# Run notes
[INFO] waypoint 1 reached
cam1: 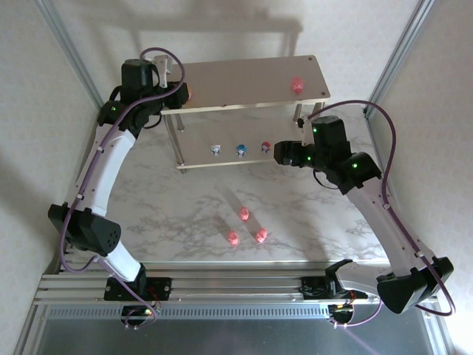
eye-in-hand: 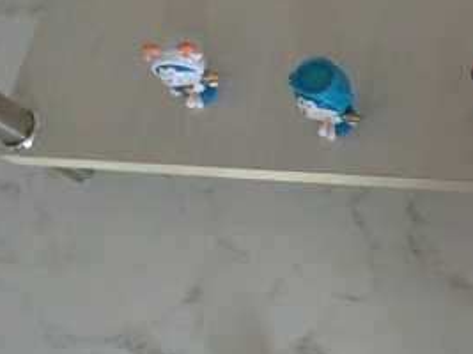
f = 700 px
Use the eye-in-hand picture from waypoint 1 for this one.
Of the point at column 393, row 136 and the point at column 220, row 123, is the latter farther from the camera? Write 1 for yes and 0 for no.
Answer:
1
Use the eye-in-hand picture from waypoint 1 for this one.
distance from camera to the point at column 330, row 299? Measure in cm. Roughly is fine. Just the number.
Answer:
41
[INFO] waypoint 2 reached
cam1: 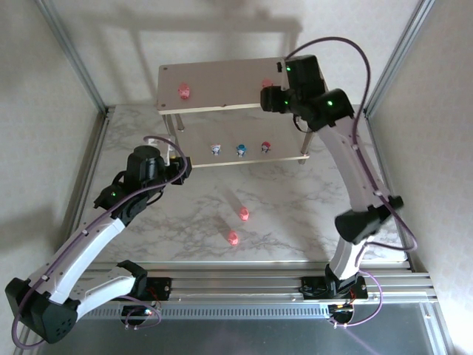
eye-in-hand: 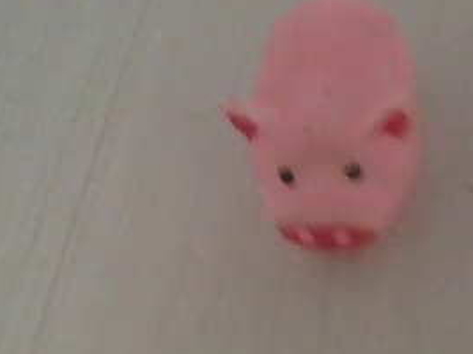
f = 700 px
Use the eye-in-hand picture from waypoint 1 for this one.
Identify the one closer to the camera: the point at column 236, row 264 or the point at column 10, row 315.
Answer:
point at column 236, row 264
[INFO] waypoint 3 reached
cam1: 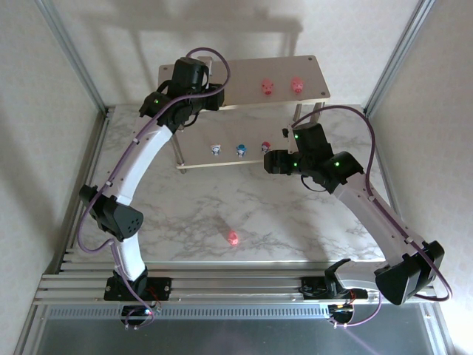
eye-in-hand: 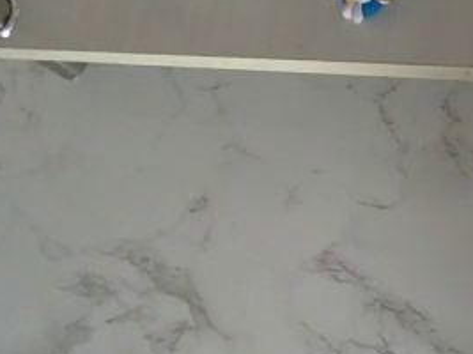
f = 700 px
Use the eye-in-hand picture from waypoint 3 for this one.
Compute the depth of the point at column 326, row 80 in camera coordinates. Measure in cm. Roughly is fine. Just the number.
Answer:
39
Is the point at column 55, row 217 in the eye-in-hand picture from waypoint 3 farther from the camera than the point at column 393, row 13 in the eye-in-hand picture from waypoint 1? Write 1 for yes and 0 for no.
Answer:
1
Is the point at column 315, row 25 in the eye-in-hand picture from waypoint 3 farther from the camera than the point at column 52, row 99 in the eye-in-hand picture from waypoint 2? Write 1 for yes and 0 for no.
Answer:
1
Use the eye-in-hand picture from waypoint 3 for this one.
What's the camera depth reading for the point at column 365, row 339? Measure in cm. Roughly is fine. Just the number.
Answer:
34
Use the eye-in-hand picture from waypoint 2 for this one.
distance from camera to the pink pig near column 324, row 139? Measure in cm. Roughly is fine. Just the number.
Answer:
11
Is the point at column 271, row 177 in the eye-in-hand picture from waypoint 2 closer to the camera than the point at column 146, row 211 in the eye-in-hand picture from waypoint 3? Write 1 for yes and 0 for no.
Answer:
1
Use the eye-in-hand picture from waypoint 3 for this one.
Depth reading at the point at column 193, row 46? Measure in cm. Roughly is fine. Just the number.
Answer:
36
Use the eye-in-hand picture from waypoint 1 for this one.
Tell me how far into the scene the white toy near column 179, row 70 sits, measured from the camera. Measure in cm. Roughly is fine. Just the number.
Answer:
40
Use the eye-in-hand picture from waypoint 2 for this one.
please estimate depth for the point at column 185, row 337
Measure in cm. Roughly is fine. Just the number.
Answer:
13
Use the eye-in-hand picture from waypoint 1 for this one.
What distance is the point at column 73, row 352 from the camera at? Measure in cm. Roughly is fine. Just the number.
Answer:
48
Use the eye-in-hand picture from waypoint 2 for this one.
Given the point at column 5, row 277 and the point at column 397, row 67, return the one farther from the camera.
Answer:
point at column 5, row 277
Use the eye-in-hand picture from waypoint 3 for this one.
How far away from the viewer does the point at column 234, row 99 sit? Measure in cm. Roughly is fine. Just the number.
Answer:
42
